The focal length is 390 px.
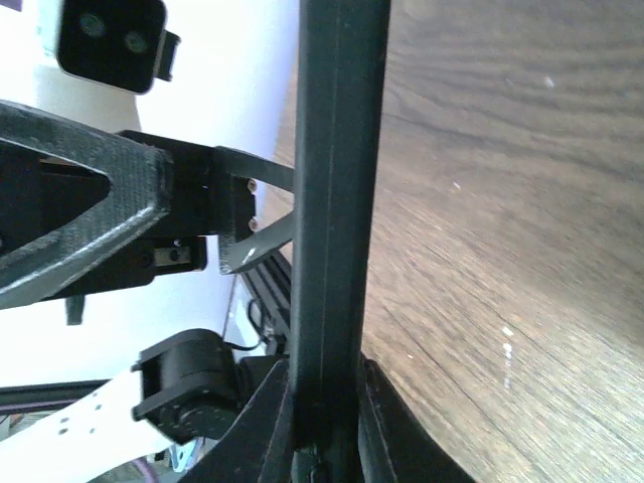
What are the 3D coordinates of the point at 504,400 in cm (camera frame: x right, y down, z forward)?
(9.7, 8.4, 20.5)

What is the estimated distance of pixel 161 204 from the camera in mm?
98

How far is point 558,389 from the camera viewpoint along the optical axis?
181mm

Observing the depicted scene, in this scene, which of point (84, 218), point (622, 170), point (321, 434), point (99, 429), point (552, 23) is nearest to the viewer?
point (321, 434)

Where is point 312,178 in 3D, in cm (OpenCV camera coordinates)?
(-0.1, -1.0, 6.2)

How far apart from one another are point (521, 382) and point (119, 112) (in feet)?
0.782

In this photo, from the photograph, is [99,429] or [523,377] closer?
[523,377]

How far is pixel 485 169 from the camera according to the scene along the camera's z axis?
0.743 ft

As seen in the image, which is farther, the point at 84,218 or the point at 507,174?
the point at 507,174

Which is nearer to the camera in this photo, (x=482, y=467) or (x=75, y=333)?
(x=482, y=467)

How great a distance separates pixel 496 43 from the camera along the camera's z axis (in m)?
0.226

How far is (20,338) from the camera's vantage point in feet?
1.887

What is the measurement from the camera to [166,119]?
0.539 metres

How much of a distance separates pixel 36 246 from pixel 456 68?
0.812ft

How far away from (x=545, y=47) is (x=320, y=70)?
0.197 meters

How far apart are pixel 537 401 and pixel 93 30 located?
25.7 centimetres

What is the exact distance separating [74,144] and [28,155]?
2.9 centimetres

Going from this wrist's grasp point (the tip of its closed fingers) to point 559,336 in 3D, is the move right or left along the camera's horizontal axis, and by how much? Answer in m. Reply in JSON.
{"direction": "right", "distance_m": 0.111}

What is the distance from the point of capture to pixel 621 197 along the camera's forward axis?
0.537ft

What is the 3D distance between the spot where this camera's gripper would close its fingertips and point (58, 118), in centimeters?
10.2

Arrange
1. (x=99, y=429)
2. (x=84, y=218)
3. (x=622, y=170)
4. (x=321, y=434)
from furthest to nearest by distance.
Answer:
(x=99, y=429) > (x=622, y=170) > (x=84, y=218) > (x=321, y=434)

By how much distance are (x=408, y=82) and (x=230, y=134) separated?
1.148 feet

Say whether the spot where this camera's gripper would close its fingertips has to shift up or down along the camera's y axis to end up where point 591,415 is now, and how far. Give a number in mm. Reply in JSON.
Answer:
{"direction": "down", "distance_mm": 41}

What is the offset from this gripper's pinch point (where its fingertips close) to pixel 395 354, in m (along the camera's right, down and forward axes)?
(0.054, 0.048, 0.190)

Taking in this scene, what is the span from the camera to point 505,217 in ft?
0.698

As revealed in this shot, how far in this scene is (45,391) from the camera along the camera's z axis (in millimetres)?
611

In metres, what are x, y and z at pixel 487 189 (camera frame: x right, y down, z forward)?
(0.096, -0.030, 0.225)
